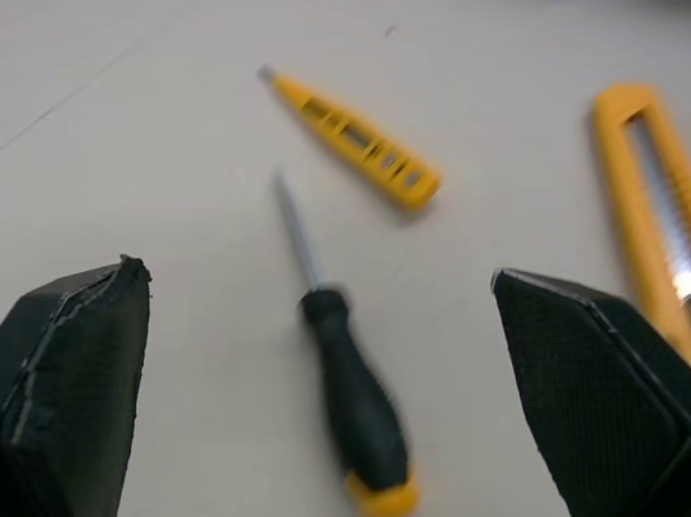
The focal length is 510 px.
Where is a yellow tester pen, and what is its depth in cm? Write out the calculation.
Location: (386, 162)
Edges: (333, 148), (359, 117)
Size in the image = √((359 - 333)² + (148 - 117)²) = 40 px
Real size ≈ 1.8 cm
Distance = focal length · real size / size in the image = 510 · 1.8 / 40 = 22.9 cm
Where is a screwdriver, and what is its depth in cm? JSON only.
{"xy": [363, 424], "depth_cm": 16.0}
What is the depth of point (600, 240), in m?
0.183
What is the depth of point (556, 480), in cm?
8.0
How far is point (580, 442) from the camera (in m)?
0.072
